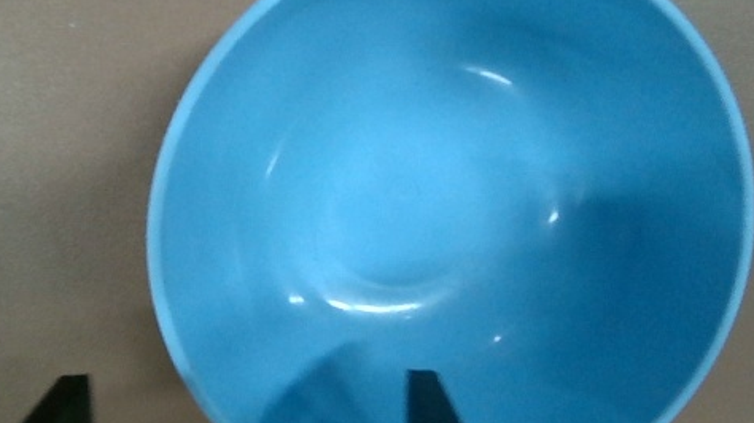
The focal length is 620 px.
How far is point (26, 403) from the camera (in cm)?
18.2
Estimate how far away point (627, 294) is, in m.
0.159
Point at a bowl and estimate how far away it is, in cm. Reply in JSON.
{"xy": [455, 159], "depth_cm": 17.3}
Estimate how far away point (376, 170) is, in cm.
17.2
